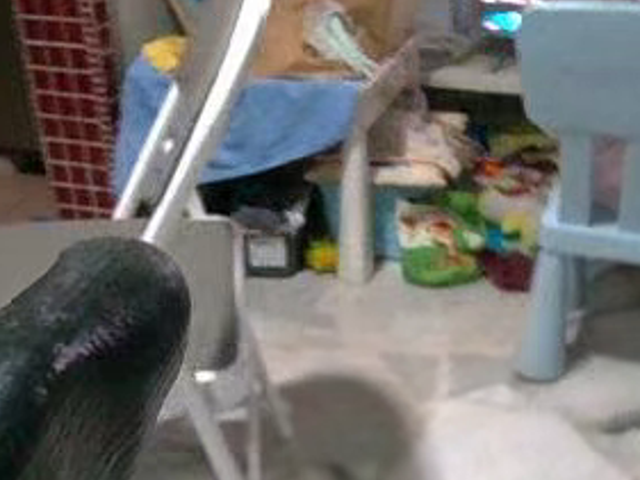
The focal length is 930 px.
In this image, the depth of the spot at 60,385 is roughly 0.07 m.
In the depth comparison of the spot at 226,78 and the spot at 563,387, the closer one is the spot at 226,78.
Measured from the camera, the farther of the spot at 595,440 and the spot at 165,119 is the spot at 595,440.
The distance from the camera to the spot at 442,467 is 1.26 m.
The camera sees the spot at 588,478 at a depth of 1.22 m.
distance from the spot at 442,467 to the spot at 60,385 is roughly 1.24 m
